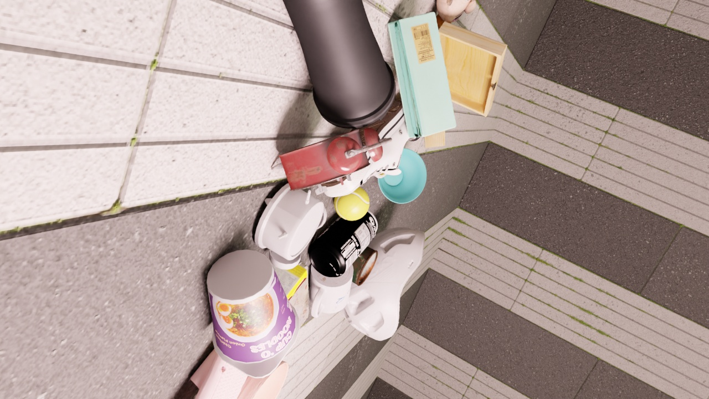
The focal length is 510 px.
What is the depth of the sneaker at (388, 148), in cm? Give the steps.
Edge pixels: (317, 194), (404, 110)
Physical size across the view ≈ 19.6 cm
Size in the image = √((404 - 317)² + (194 - 110)²) = 121 px
Distance = focal length × physical size / size in the image = 510 × 19.6 / 121 = 82.6 cm
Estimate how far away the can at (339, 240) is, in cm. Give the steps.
Edge pixels: (370, 212), (317, 271)
Physical size across the view ≈ 15.3 cm
Size in the image = √((370 - 317)² + (271 - 212)²) = 79 px
Distance = focal length × physical size / size in the image = 510 × 15.3 / 79 = 98.8 cm
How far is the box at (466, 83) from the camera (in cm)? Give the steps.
Edge pixels: (452, 24), (435, 147)
Physical size across the view ≈ 24.5 cm
Size in the image = √((452 - 435)² + (147 - 24)²) = 124 px
Distance = focal length × physical size / size in the image = 510 × 24.5 / 124 = 100.8 cm
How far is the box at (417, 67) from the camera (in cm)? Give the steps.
Edge pixels: (410, 17), (432, 134)
Physical size across the view ≈ 19.0 cm
Size in the image = √((432 - 410)² + (134 - 17)²) = 119 px
Distance = focal length × physical size / size in the image = 510 × 19.0 / 119 = 81.4 cm
